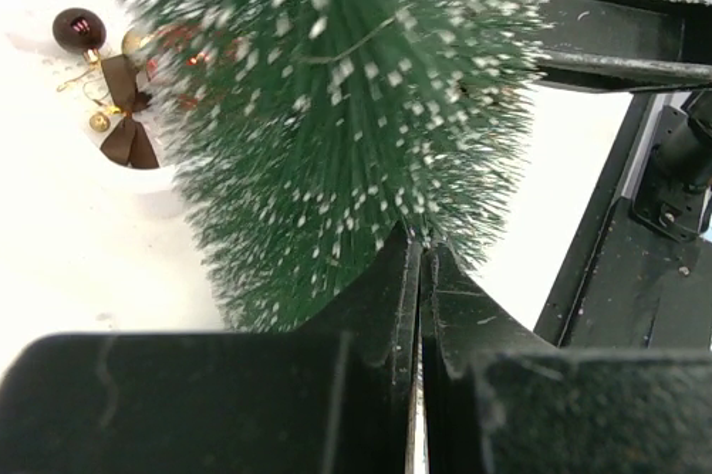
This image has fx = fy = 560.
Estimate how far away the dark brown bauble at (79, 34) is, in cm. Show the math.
Real span ≈ 3.5 cm
Endpoints: (79, 9), (79, 53)
Apparent span = 53 - 9 = 44 px
Depth = focal length * real span / apparent span = 560 * 3.5 / 44 = 44.5 cm
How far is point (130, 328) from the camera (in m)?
0.345
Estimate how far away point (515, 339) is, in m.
0.077
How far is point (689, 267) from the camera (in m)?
0.512
